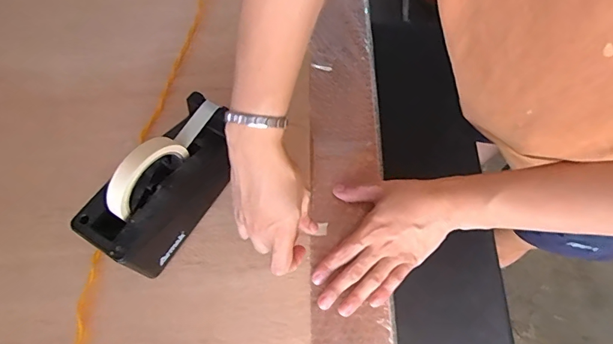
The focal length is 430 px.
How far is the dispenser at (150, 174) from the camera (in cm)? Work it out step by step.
Edge pixels: (226, 107), (112, 259)
Actual span ≈ 21.2 cm
Span in the image = √((226 − 112)² + (259 − 107)²) = 190 px
Distance = focal length × actual span ÷ span in the image = 430 × 21.2 ÷ 190 = 48.0 cm
